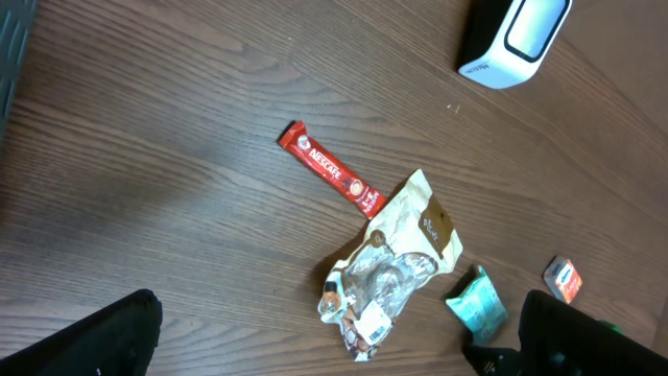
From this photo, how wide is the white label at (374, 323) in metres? 0.039 meters
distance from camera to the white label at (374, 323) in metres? I'd say 0.417 meters.
